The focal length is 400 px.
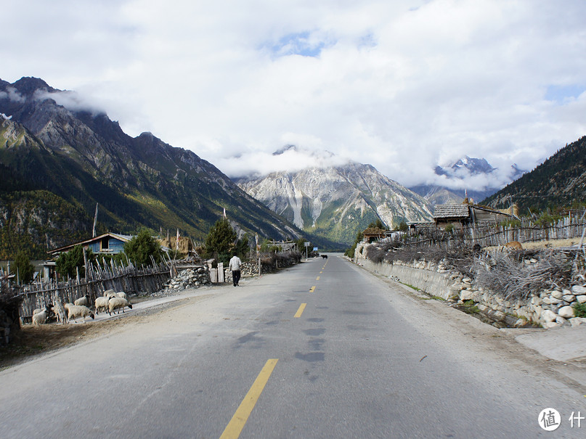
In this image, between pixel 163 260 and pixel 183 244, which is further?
pixel 183 244

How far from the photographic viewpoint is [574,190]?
72.3m

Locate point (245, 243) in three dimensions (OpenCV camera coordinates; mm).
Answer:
(-4745, 2382, 39660)

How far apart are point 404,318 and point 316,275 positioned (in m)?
20.1

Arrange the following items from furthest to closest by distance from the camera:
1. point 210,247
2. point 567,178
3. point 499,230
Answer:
point 567,178 → point 210,247 → point 499,230

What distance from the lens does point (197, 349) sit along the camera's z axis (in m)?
6.50

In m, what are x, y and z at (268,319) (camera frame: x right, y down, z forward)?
(-0.60, 2.36, 9.44)

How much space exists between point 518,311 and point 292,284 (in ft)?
41.0

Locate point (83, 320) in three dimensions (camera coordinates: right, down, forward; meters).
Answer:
(-6.15, 2.97, 11.46)

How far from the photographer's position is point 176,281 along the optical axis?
21.4 meters

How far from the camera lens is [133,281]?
18.5 metres

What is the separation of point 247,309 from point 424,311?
4.90 metres

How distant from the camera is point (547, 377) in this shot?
5.16 metres

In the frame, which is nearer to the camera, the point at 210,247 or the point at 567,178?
the point at 210,247

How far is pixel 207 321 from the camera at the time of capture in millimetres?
9386

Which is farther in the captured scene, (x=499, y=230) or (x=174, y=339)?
(x=499, y=230)

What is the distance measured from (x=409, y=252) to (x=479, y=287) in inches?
464

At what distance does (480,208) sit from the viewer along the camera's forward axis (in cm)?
4541

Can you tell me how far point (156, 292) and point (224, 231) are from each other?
14380mm

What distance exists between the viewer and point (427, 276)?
17.5 m

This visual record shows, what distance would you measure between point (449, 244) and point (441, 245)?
34 centimetres

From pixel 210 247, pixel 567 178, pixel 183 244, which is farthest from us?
pixel 567 178

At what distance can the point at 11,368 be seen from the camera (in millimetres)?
5921
